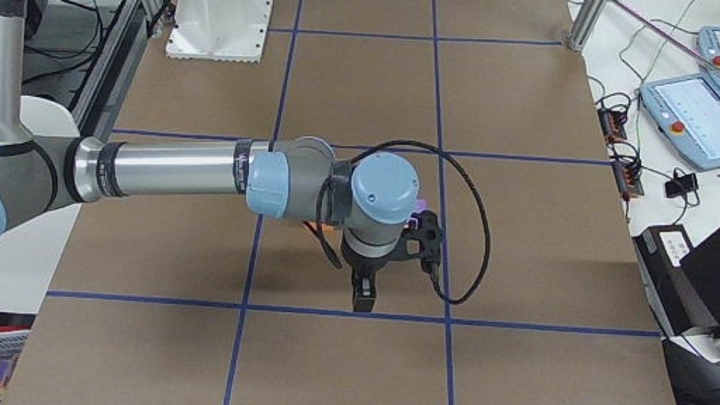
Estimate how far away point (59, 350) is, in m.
0.973
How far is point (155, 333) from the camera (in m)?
0.989
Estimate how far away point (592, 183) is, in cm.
118.4
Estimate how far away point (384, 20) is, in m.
1.508
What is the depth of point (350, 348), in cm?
97.7
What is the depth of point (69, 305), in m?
1.019
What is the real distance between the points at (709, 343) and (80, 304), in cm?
127.9
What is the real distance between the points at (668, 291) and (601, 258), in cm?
17.1
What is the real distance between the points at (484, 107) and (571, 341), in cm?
58.7
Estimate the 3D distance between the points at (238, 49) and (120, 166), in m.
0.765
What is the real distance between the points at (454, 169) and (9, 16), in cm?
91.2
